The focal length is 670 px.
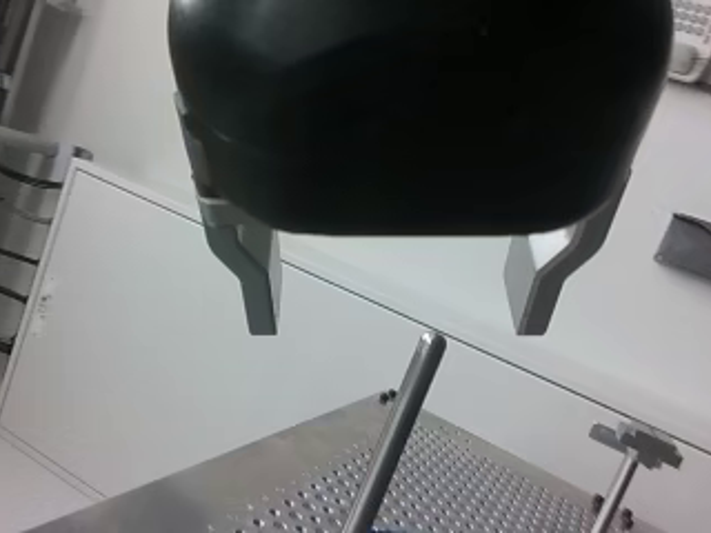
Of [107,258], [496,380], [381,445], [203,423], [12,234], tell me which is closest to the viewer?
[381,445]

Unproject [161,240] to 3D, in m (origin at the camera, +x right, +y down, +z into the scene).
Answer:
(-0.417, -0.055, 1.448)

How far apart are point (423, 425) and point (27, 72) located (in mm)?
1689

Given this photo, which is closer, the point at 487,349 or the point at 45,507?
the point at 487,349

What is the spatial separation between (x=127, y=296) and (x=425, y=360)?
1.302m

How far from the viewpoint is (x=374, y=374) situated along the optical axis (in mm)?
1259

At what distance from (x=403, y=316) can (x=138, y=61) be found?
3.428ft

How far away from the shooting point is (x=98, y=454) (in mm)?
1485

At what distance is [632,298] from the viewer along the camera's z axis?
1.328 meters

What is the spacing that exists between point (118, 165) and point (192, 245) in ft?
1.666

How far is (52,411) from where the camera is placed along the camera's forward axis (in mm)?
1535

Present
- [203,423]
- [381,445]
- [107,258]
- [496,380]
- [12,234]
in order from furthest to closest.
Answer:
1. [12,234]
2. [107,258]
3. [203,423]
4. [496,380]
5. [381,445]

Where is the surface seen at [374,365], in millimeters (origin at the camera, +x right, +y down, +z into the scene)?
(35, 186, 1259)

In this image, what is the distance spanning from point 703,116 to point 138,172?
1.306m

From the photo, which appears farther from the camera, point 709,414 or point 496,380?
point 709,414

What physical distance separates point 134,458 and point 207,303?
38.6cm

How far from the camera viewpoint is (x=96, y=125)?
5.936ft

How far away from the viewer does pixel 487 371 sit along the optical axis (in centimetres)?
118.5

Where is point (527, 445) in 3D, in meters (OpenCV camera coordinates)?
(0.295, 0.307, 1.155)

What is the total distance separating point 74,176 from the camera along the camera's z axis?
1540 mm

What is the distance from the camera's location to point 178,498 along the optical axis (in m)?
0.385

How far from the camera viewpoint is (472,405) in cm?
119.2
